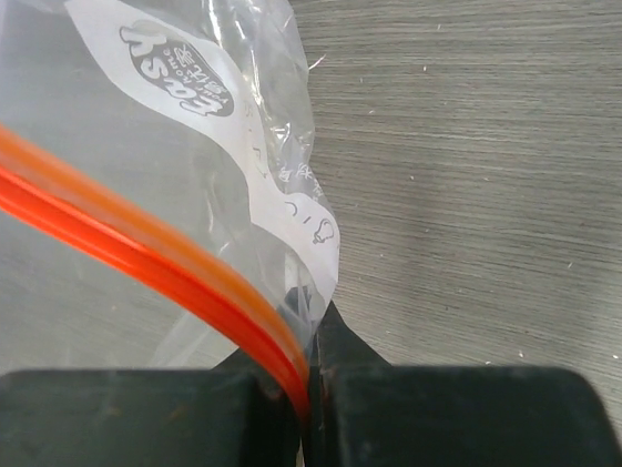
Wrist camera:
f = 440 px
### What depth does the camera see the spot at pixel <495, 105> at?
259 mm

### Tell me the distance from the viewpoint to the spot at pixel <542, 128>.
246 mm

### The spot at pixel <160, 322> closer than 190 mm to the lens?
no

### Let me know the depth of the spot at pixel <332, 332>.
103 mm

